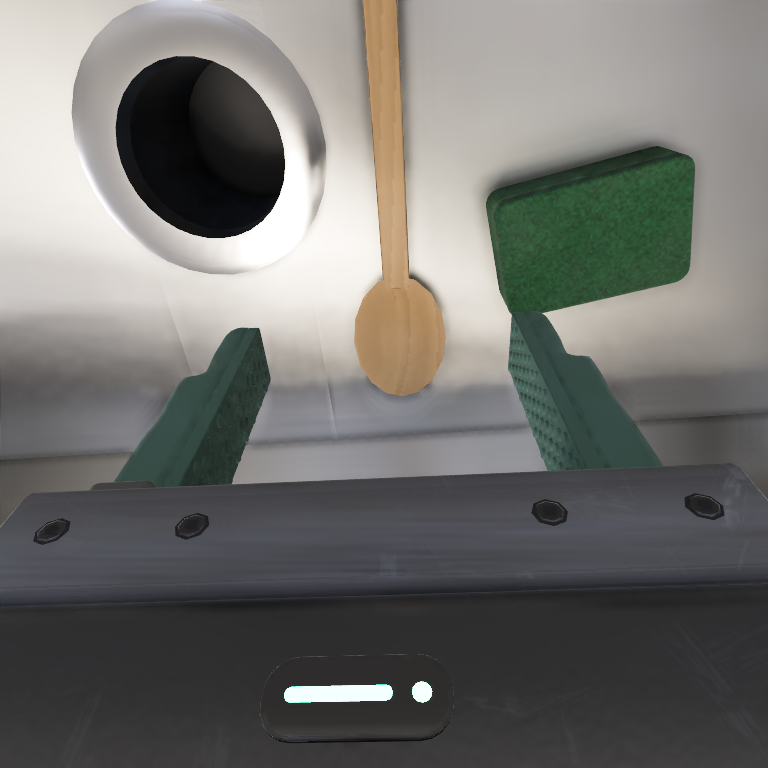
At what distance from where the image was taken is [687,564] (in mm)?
62

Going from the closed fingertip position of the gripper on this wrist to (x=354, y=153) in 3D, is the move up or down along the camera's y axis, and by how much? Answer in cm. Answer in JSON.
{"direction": "up", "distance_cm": 10.9}

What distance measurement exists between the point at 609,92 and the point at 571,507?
0.255 meters

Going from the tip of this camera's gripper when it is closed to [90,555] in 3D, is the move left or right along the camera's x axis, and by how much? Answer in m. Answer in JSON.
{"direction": "left", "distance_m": 0.041}

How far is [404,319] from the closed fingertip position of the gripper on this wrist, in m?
0.153

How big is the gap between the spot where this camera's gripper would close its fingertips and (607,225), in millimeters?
157

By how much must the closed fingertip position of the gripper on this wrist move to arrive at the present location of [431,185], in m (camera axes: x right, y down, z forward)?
(0.025, -0.096, 0.111)

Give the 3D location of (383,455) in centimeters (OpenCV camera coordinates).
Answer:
(0.0, 4.9, 34.9)

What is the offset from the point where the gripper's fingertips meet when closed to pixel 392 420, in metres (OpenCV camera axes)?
(0.005, 0.038, 0.195)

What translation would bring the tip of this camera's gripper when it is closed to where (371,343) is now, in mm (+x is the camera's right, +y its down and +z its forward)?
(-9, -14, 158)

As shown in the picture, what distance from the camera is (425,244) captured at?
0.291 m

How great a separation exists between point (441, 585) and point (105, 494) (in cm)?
5.4

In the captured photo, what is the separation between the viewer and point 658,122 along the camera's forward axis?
0.841ft

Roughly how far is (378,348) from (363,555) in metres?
0.262

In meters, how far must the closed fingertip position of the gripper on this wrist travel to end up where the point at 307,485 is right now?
0.091

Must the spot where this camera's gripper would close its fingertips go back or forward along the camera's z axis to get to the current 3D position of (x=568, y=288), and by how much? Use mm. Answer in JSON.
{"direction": "forward", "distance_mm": 107}

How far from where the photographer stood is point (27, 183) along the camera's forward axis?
0.277 meters

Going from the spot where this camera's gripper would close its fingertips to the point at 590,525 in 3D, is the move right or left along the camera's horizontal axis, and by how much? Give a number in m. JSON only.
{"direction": "right", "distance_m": 0.027}

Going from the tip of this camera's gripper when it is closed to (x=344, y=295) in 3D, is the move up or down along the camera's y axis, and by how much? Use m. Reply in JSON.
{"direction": "up", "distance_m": 0.042}

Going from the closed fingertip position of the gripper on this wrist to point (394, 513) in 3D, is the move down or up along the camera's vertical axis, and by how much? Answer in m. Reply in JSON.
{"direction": "down", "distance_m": 0.030}
